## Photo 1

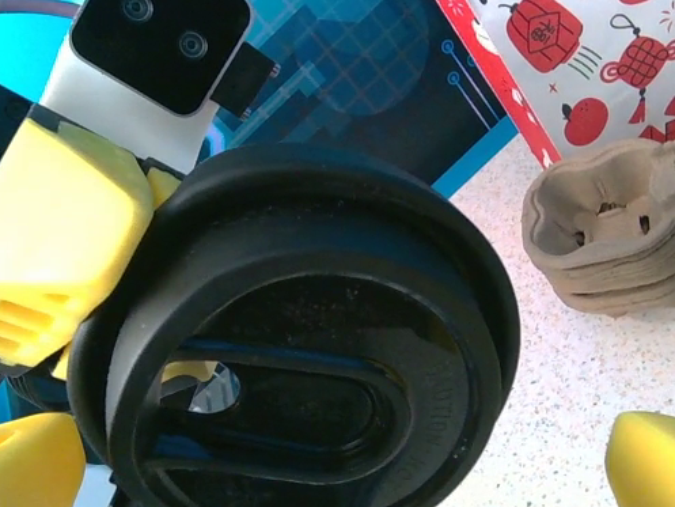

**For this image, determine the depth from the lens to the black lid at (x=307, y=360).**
Approximately 3.3 inches

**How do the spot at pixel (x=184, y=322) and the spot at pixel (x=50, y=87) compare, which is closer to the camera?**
The spot at pixel (x=184, y=322)

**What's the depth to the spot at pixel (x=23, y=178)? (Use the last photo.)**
Approximately 3.6 inches

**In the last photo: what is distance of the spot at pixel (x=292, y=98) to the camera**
Approximately 26.9 inches

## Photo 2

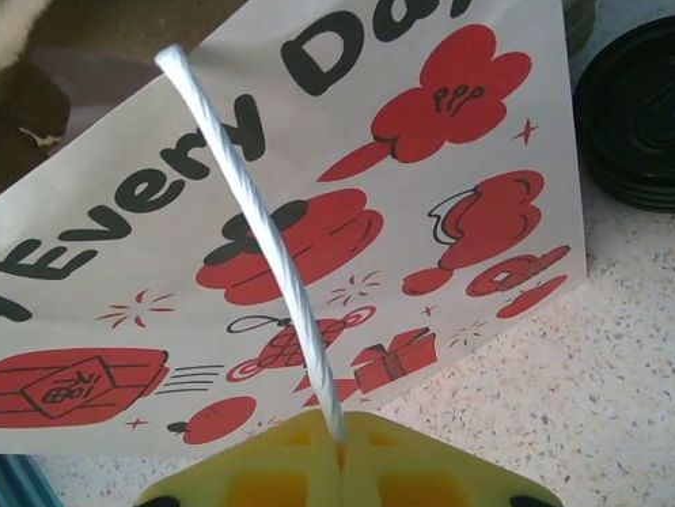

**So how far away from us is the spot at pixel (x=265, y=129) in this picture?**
Approximately 4.4 inches

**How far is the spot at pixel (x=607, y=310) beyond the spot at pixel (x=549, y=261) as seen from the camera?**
Approximately 1.7 inches

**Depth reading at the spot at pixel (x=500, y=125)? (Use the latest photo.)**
Approximately 5.6 inches

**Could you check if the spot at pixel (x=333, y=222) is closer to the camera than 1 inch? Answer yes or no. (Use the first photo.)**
No

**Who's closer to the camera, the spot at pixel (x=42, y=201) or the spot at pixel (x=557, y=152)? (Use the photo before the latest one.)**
The spot at pixel (x=42, y=201)

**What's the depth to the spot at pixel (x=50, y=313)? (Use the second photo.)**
Approximately 5.3 inches

